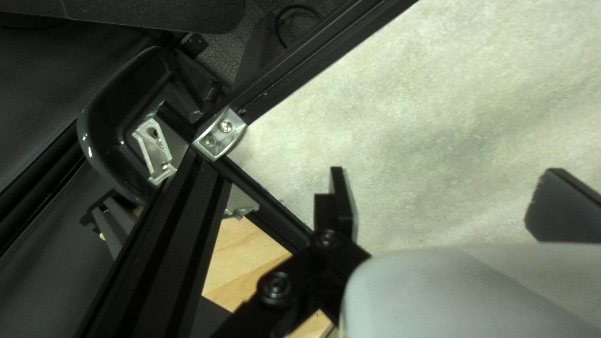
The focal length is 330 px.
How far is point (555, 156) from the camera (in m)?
0.249
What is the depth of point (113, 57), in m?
0.776
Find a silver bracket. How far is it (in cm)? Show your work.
Position in the image: (222, 130)
Edges: (201, 151), (238, 116)
Apparent size = √((238 − 201)² + (151 − 116)²) = 51 px
Actual size ≈ 3.4 cm
Distance from the camera = focal length × actual size ÷ apparent size = 330 × 3.4 ÷ 51 = 22.0 cm
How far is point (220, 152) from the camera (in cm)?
22.5
